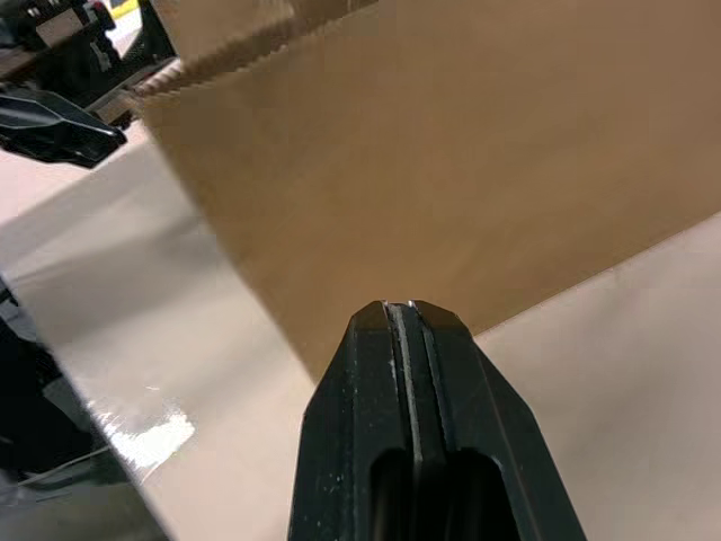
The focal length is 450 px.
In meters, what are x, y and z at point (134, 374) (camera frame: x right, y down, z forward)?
(-0.107, 0.051, 0.214)

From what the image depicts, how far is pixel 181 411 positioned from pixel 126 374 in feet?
0.14

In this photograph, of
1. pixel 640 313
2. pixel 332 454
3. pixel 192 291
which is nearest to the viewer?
pixel 332 454

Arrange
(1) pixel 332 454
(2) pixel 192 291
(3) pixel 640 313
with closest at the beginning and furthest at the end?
(1) pixel 332 454 → (3) pixel 640 313 → (2) pixel 192 291

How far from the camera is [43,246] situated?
0.31 meters

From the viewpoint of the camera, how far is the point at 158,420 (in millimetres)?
194

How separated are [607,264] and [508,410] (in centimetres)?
14.0

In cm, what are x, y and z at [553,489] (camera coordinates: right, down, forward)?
(2.5, 2.7, 5.5)

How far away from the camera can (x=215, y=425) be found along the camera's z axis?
185 mm

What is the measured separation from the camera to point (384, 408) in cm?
6.1

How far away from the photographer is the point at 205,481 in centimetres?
17.0

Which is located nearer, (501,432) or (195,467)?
(501,432)

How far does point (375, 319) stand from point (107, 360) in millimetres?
199

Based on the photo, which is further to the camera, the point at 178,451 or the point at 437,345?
the point at 178,451

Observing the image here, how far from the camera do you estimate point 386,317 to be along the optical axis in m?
0.08

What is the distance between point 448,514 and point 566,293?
0.13 meters

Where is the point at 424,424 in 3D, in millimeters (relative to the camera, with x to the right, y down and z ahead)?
(10, 21, 61)

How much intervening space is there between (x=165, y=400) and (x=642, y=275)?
0.680 feet

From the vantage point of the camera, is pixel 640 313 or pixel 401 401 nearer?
pixel 401 401

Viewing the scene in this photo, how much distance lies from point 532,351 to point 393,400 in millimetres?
115

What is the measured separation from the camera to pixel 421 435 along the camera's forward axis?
60 millimetres

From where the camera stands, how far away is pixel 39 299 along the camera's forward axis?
0.891ft

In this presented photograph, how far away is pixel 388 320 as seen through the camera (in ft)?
0.26
